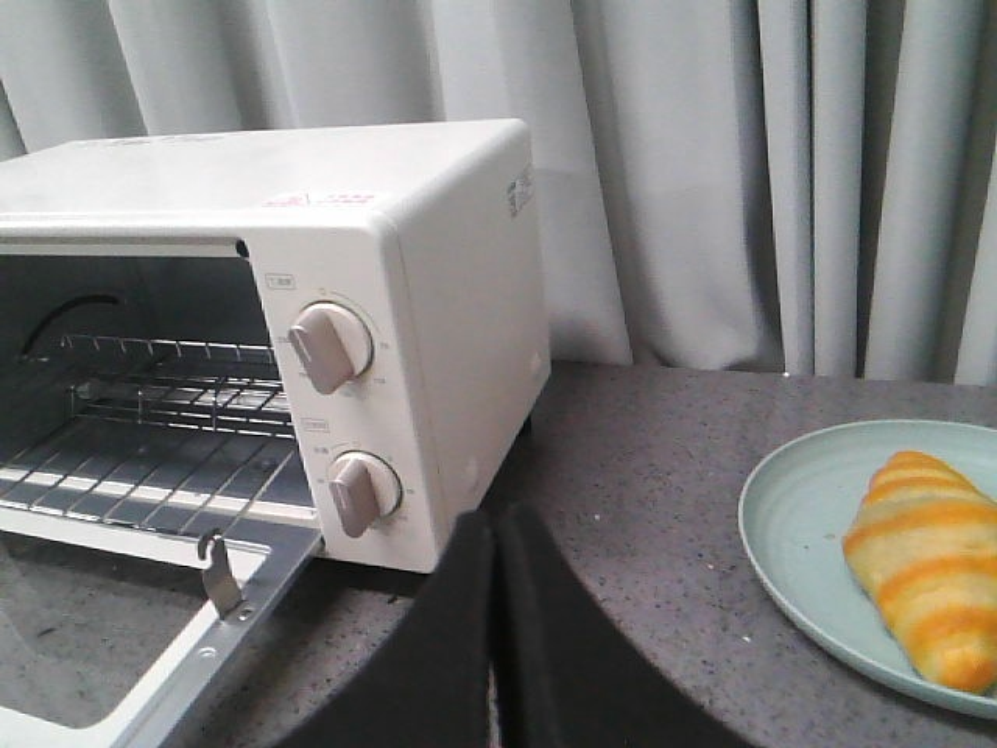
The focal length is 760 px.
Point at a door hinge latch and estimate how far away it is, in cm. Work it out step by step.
Pixel: (221, 574)
Opposite edges: (204, 533), (230, 612)
Size in the image = √((230 - 204)² + (612 - 533)²) = 83 px
True size ≈ 3.9 cm
Depth = focal length · true size / size in the image = 760 · 3.9 / 83 = 35.7 cm
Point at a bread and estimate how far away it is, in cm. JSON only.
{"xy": [923, 564], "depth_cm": 33.0}
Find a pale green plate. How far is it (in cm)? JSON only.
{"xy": [795, 522], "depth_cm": 41.7}
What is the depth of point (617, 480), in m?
0.47
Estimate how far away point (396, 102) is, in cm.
59.4
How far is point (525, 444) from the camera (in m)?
0.52
